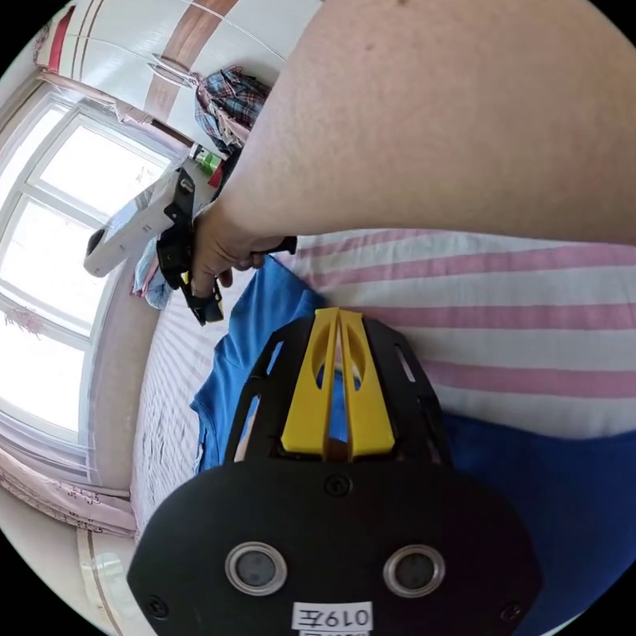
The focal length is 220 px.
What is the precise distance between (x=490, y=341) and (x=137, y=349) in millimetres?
2514

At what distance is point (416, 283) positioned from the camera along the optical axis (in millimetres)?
227

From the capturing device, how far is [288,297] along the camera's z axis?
1.208 ft

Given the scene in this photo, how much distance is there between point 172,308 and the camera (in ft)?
4.023

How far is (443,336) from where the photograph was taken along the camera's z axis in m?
0.192

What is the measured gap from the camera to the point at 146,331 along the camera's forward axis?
1835 millimetres

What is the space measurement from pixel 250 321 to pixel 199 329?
1.265 ft

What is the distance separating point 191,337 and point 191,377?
169 mm

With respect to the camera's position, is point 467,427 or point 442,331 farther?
point 442,331

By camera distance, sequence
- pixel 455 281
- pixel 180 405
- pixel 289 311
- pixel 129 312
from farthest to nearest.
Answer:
pixel 129 312 > pixel 180 405 > pixel 289 311 > pixel 455 281

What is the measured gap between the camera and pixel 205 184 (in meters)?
2.156

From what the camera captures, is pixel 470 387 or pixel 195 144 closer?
pixel 470 387

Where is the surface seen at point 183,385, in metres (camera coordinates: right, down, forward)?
(-0.480, 0.240, 0.703)

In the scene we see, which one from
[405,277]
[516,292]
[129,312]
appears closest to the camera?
[516,292]

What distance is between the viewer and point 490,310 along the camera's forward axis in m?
0.164

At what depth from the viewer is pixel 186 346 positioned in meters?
0.786

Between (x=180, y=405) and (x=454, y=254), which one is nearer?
(x=454, y=254)

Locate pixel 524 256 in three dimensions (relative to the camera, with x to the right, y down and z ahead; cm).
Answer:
(18.8, -5.5, 14.7)

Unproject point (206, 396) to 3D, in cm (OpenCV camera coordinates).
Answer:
(-27.2, 19.1, 49.3)

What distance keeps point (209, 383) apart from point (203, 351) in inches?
6.38

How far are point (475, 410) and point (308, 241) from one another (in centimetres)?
36.1

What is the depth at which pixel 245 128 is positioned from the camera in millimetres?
1247

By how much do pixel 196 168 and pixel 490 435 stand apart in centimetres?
308.4
